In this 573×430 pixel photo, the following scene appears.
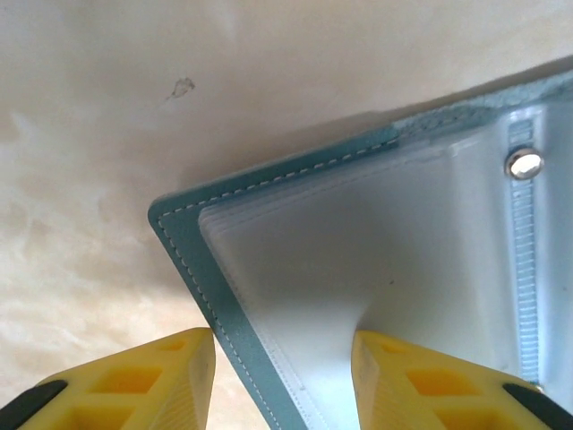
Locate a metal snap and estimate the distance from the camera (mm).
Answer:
(525, 163), 64 mm

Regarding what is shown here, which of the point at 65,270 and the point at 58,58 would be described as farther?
the point at 65,270

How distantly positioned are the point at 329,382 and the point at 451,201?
6.8cm

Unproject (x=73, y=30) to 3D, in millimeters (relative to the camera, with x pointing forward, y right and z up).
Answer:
(74, -44, 40)

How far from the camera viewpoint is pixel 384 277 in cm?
8.9

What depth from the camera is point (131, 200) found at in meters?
0.093

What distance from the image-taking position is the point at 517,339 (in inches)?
3.65

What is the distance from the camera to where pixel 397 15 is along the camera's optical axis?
0.209 ft

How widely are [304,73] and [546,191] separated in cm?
5.1

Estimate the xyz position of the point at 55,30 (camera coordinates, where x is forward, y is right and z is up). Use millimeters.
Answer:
(74, -48, 40)

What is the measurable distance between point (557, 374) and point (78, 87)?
140 millimetres

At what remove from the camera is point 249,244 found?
89mm

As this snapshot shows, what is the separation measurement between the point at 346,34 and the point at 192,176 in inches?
1.84

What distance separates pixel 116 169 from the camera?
89 mm

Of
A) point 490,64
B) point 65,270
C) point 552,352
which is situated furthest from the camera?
point 65,270

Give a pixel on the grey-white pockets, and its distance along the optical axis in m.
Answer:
(359, 243), 0.085 m

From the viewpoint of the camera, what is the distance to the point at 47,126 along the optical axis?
0.086m

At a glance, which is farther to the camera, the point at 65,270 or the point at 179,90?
the point at 65,270

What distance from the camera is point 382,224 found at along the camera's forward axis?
0.082 meters
